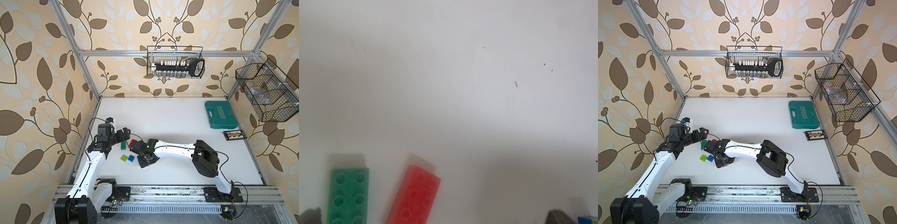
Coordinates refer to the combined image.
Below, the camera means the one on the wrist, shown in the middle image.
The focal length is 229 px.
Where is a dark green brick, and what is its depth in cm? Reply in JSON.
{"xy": [347, 212], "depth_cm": 18.9}
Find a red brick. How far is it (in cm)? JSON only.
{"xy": [412, 207], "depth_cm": 21.0}
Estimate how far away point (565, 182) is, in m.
0.33
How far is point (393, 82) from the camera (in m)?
0.25
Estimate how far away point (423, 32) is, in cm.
28.5
